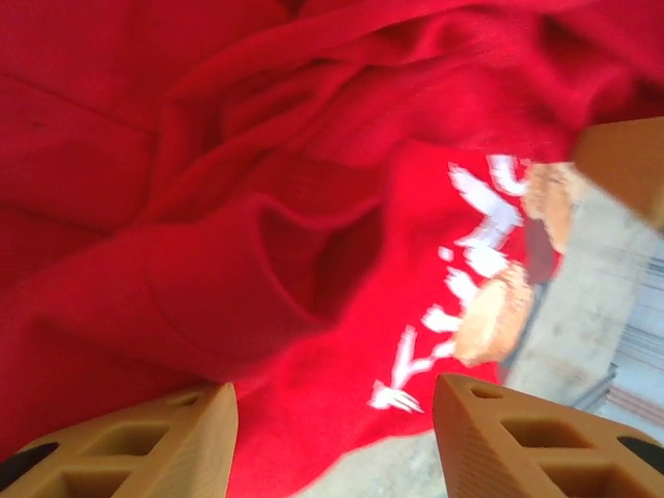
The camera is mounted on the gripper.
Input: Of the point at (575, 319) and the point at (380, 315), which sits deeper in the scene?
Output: The point at (575, 319)
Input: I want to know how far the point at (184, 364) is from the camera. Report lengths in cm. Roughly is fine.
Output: Approx. 8 cm
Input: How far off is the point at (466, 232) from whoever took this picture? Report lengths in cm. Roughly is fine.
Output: Approx. 17 cm
